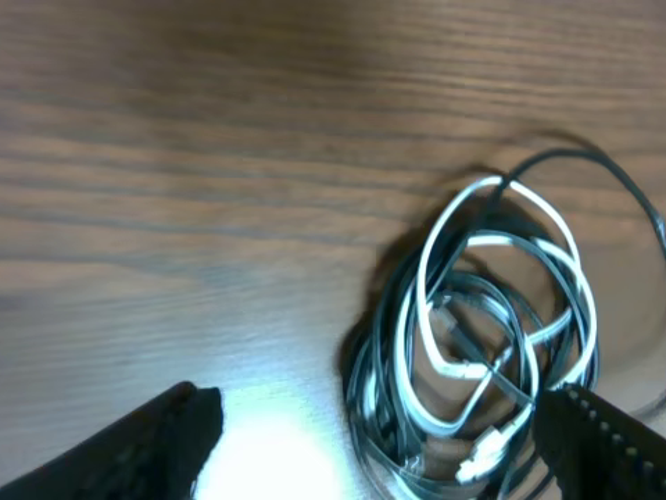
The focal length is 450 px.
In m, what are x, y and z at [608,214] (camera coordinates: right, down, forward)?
(0.161, -0.021, 0.247)

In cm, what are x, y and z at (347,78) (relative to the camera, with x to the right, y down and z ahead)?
(0.7, -7.9, 20.7)

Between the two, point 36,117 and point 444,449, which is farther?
point 444,449

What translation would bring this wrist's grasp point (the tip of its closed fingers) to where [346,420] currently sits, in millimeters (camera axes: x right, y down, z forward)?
(-2, 50, 127)

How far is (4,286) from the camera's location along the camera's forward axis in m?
0.186

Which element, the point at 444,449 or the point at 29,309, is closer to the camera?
the point at 29,309

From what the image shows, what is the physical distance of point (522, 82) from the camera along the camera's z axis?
8.94 inches

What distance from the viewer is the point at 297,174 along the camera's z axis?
0.206m

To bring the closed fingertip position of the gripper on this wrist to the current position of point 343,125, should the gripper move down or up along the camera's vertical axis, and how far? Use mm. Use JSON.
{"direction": "up", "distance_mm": 91}

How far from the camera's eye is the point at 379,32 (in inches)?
8.19

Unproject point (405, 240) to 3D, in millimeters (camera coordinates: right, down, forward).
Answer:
(36, -4, 221)

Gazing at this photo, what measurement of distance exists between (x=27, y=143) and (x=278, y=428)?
157mm

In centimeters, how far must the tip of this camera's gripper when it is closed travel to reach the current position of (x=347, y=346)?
12.5

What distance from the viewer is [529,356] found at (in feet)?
0.725

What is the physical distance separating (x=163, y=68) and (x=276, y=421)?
162 millimetres

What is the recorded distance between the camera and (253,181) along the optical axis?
202 mm

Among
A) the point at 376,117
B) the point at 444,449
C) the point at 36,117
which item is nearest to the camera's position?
the point at 36,117

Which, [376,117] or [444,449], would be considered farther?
[444,449]

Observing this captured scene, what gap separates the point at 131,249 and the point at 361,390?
4.62 inches

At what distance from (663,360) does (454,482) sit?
0.162 m

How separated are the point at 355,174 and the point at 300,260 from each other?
0.157ft

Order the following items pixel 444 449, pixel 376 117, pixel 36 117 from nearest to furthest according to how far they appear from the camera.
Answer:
pixel 36 117
pixel 376 117
pixel 444 449

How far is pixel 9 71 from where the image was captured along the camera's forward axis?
179 mm

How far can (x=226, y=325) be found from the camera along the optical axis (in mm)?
206

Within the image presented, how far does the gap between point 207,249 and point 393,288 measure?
84mm

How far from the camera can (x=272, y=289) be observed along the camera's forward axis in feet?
0.685

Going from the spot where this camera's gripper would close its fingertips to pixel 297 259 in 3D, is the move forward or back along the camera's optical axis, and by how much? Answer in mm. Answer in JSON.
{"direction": "forward", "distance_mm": 115}
